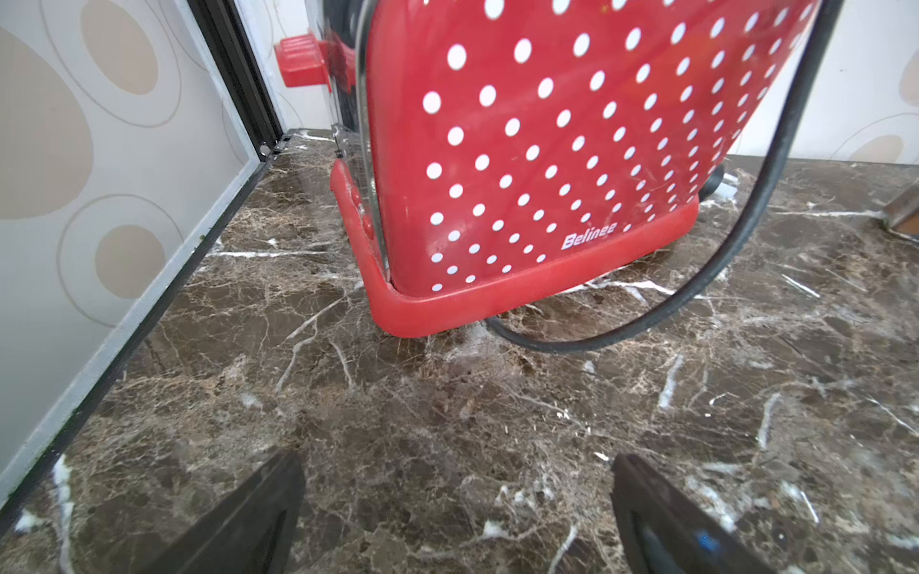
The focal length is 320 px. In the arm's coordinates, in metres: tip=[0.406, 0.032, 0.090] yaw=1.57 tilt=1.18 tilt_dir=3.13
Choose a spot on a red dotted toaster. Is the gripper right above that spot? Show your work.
Red dotted toaster: pixel (522, 164)
Going straight down, the gripper lands at: (452, 514)
Gap right in the image ≈ 0.029 m
Gap up in the image ≈ 0.106 m
Image right, in the arm's axes = (cos(yaw), sin(yaw)) = (cos(1.57), sin(1.57)) = (0.001, 1.000)
Image up, in the arm's axes = (-sin(yaw), cos(yaw)) = (-1.000, 0.001)
Move = gap right * image right + gap up * image up = 0.029 * (0.001, 1.000) + 0.106 * (-1.000, 0.001) = (-0.106, 0.029) m
New position = tip + move = (0.406, 0.032) + (-0.106, 0.029) = (0.300, 0.061) m
Distance to move = sqrt((-0.106)^2 + 0.029^2) = 0.110 m
Lined up (within 0.02 m)? 0.110 >= 0.02, so no
